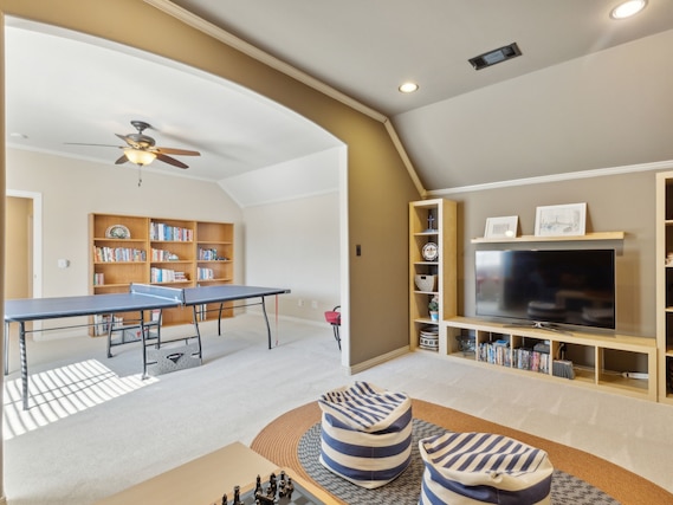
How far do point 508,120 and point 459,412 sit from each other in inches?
107

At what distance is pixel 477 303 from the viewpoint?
12.5 ft

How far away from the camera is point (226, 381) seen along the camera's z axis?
3292 millimetres

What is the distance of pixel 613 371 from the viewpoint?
3192 millimetres

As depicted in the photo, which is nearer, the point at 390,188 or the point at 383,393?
the point at 383,393

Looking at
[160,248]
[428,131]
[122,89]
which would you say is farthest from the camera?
[160,248]

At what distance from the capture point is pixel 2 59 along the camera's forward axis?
163cm

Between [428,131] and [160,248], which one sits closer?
[428,131]

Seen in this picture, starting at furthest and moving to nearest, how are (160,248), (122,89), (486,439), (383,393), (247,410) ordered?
(160,248) > (122,89) > (247,410) > (383,393) > (486,439)

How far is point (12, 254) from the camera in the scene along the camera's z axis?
245 inches

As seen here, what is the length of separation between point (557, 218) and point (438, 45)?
2.18 m

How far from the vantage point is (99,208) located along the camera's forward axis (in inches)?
216

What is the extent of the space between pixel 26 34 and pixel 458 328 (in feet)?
14.8

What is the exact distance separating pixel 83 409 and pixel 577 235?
15.1 feet

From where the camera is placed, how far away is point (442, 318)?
12.9 ft

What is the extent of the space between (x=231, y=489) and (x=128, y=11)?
249 centimetres

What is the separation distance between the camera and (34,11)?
1699mm

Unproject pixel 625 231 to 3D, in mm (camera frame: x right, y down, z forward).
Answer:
(2792, -205, 3177)

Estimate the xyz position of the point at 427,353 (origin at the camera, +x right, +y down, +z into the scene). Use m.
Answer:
(1.10, 1.21, 4.06)

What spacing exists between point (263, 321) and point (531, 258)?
449 centimetres

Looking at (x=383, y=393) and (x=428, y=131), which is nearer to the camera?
(x=383, y=393)

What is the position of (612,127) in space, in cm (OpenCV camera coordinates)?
(245, -111, 293)

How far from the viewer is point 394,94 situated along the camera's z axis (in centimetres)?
327
